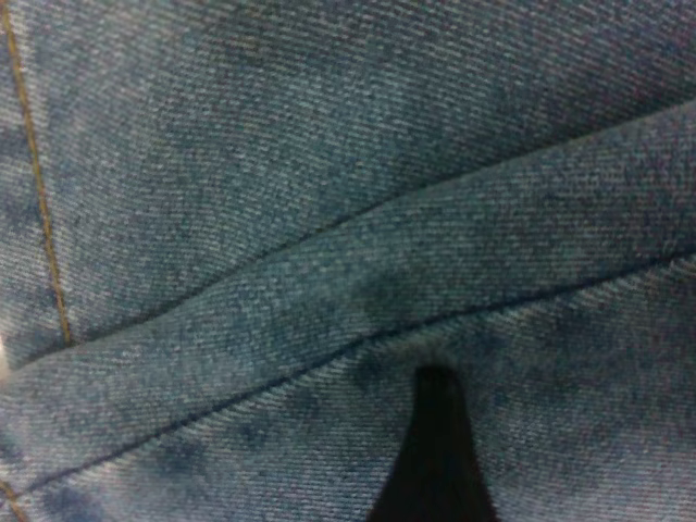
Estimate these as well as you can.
camera depth of the surface at x=605, y=225 ... 11 cm
the cloth at x=327, y=218 z distance from camera ... 12 cm
the surface at x=94, y=464 depth beyond the surface at x=643, y=134 ... 2 cm
the surface at x=521, y=110 camera distance ... 11 cm
the surface at x=136, y=271 z-depth ... 12 cm
the surface at x=73, y=112 z-depth ... 12 cm
the surface at x=81, y=32 depth ... 11 cm
distance the surface at x=643, y=134 to the cloth at x=327, y=218 ... 5 cm
